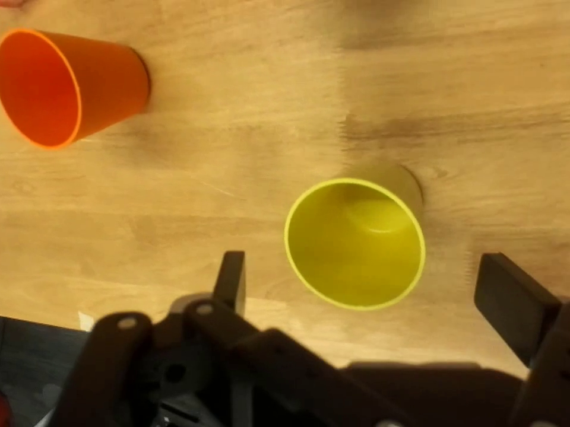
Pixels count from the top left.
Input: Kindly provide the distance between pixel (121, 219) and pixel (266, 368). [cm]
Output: Approximately 36.0 cm
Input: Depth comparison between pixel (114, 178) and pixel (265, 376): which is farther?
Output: Pixel (114, 178)
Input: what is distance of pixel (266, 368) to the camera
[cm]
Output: Approximately 8.6 cm
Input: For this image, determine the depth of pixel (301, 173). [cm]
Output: Approximately 32.3 cm
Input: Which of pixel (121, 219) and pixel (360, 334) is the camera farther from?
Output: Pixel (121, 219)
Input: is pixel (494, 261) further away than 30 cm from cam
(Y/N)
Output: N
